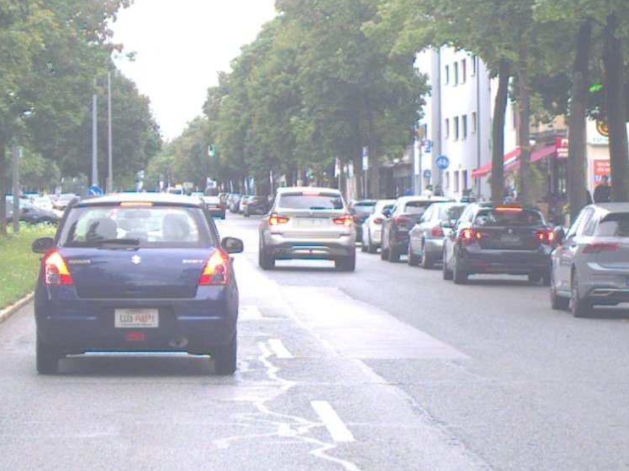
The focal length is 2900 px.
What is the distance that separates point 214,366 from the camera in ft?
81.8

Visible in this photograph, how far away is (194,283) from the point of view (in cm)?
2293

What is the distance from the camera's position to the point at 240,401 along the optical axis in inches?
812

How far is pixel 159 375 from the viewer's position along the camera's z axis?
23479 millimetres

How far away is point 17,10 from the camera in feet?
131

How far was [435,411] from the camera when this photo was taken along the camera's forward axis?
1985cm

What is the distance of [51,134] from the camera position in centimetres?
6882

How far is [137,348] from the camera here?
77.1 feet

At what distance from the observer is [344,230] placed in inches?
2233
